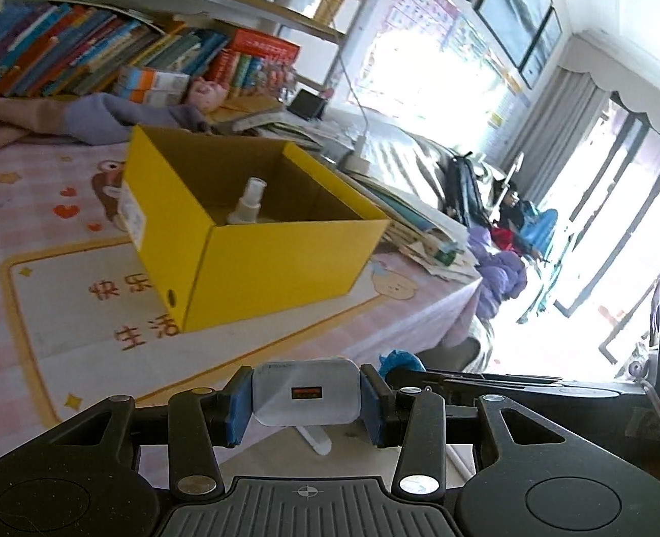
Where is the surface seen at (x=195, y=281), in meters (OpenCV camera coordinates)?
(-0.109, 0.010, 0.295)

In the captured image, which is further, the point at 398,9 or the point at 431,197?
the point at 431,197

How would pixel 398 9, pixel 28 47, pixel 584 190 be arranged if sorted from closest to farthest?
pixel 28 47 → pixel 398 9 → pixel 584 190

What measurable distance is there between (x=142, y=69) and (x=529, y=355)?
2625 millimetres

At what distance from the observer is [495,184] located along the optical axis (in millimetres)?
2660

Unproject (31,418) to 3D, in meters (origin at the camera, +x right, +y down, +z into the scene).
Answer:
(-0.209, 0.104, 0.190)

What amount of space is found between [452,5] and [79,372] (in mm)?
1969

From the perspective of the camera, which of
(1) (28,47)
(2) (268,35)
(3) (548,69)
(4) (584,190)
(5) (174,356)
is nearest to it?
(5) (174,356)

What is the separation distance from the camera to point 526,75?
2.457 metres

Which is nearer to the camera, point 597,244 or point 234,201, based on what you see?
point 234,201

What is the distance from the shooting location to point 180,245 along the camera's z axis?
0.306m

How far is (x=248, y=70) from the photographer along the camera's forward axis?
863 millimetres

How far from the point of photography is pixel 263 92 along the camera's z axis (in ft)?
2.781

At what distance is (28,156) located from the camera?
1.395ft

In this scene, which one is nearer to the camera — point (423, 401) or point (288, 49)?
point (423, 401)

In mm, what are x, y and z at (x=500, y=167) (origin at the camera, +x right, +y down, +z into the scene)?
(1681, -1003, 3388)

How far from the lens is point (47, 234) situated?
33.5cm

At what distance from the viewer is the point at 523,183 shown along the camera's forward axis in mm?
3365

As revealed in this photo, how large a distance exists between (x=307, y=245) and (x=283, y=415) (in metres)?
0.249

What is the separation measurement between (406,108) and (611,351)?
123.94 inches

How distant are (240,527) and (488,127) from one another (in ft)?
10.244

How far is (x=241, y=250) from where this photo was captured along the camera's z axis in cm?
30.5

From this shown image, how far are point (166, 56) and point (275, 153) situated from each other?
0.414m
